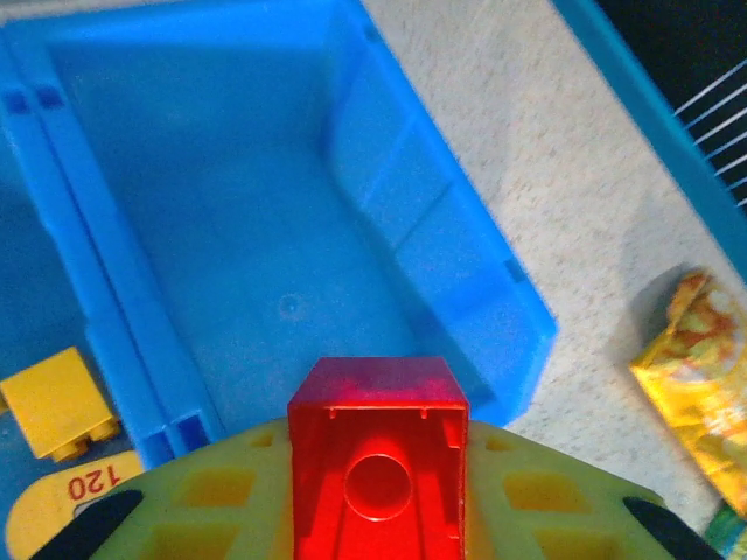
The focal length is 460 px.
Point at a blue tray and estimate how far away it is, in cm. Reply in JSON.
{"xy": [284, 216], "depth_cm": 29.3}
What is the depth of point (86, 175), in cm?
16.1
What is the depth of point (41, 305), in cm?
23.7
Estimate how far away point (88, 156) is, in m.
0.164
